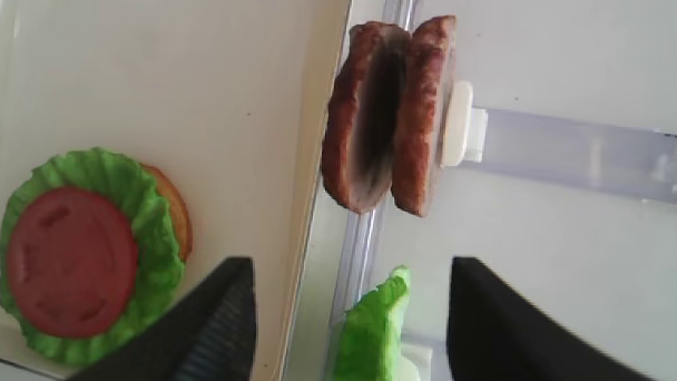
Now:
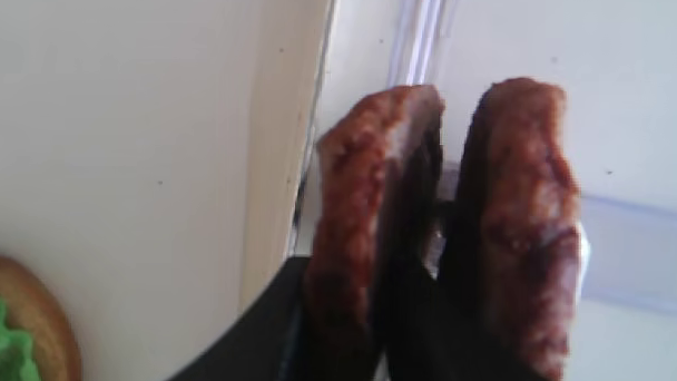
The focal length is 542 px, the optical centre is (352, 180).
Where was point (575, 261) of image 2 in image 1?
[438, 58]
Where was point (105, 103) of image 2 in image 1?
[220, 71]
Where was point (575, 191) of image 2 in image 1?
[444, 38]
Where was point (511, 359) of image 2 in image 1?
on the gripper
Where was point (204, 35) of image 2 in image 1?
[279, 30]
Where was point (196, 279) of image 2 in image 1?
[267, 175]
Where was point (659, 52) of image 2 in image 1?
[537, 27]
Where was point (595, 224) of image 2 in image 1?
[508, 130]
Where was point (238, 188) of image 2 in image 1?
[295, 118]
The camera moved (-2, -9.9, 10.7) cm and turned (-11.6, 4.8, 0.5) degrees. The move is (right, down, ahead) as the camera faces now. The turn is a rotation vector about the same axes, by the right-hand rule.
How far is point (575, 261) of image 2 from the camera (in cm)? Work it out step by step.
In image 1: (438, 58)
Lens distortion: small
With the camera's turn undone = (438, 58) rotated by (11.6, -4.8, -0.5) degrees = (395, -63)
Parallax in y = -63 - 261 = -324 px
Pixels from centre = -63 - 180 = -243 px
Depth = (focal length · move down - pixels from centre · move ahead) / parallax = (542 · (-9.9) - (-243) · 10.7) / (-324) = (-5365.8 - (-2600.1)) / (-324) = -2765.7 / (-324) = 8.5 cm
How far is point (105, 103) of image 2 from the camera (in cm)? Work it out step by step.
In image 1: (220, 71)
Lens distortion: small
With the camera's turn undone = (220, 71) rotated by (11.6, -4.8, -0.5) degrees = (159, -53)
Parallax in y = -53 - 103 = -156 px
Pixels from centre = -53 - 180 = -233 px
Depth = (focal length · move down - pixels from centre · move ahead) / parallax = (542 · (-9.9) - (-233) · 10.7) / (-156) = (-5365.8 - (-2493.1)) / (-156) = -2872.7 / (-156) = 18.4 cm
